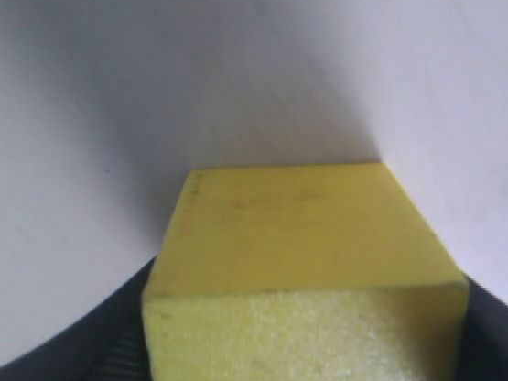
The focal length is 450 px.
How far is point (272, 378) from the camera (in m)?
0.064
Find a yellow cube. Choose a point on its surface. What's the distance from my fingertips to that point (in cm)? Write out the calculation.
Where the fingertips would meet: pixel (297, 286), depth ≈ 12.0 cm
Yellow cube: pixel (302, 282), depth ≈ 7.9 cm
Ahead = object depth − fingertip depth = 7.9 − 12.0 = -4.1 cm
Right of the fingertips ≈ 0.0 cm
Down from the fingertips ≈ -1.2 cm
Distance = √(ahead² + right² + down²) = √((-4.1)² + 0.0² + (-1.2)²) = 4.3 cm
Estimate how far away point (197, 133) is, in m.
0.132
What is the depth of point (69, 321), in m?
0.155
